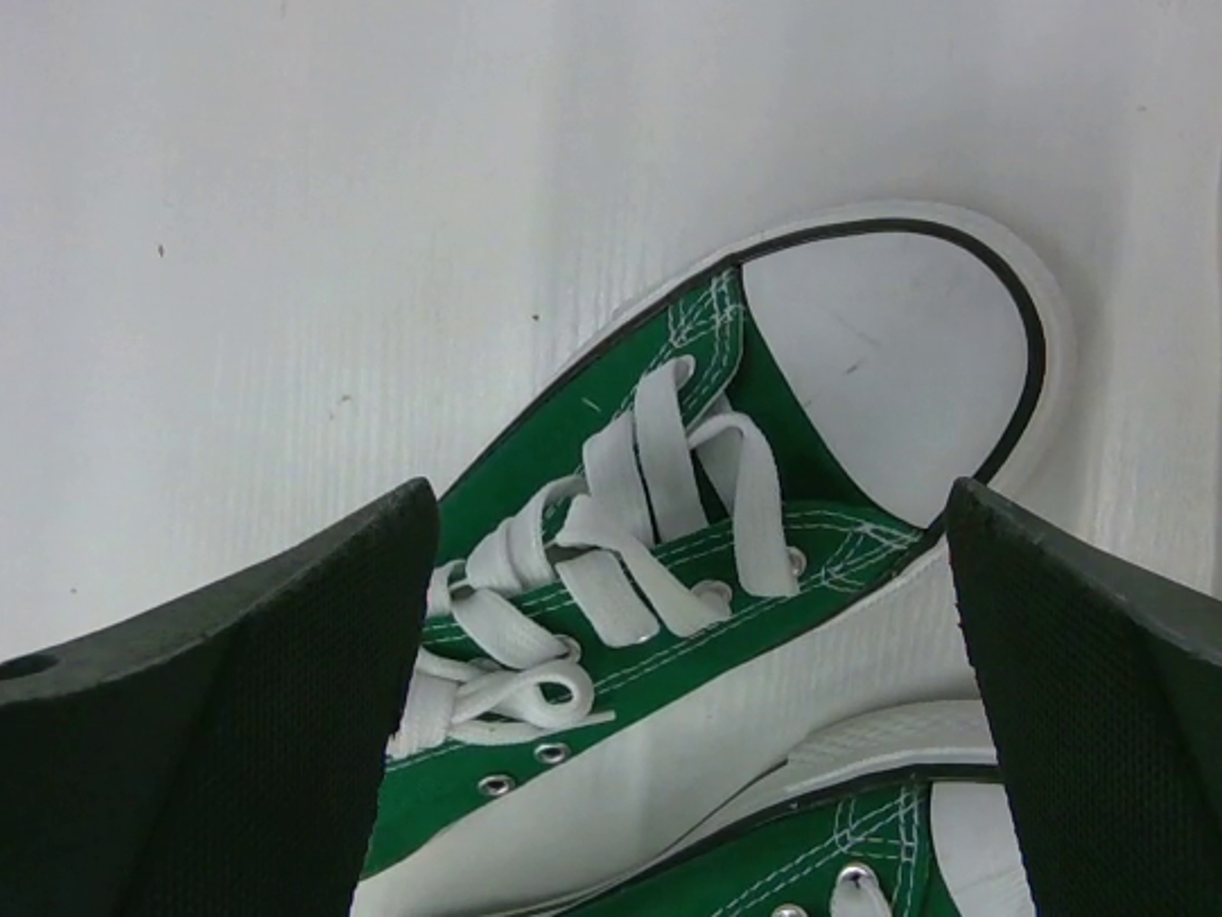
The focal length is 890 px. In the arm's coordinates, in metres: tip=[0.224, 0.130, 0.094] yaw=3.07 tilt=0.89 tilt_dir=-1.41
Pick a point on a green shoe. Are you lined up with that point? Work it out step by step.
Green shoe: pixel (906, 839)
Going straight down, the gripper lands at: (732, 478)
Gap right in the picture ≈ 0.034 m
Gap up in the picture ≈ -0.079 m
Picture right, in the arm's axes = (cos(yaw), sin(yaw)) = (cos(3.07), sin(3.07)) = (-0.997, 0.072)
Picture up, in the arm's axes = (-sin(yaw), cos(yaw)) = (-0.072, -0.997)
Move = gap right × picture right + gap up × picture up = 0.034 × (-0.997, 0.072) + (-0.079) × (-0.072, -0.997) = (-0.028, 0.081) m
Goal = tip + move = (0.224, 0.130) + (-0.028, 0.081) = (0.196, 0.211) m
Distance to move = √((-0.028)² + 0.081²) = 0.086 m
Lined up (within 0.02 m)? 0.086 ≥ 0.02, so no
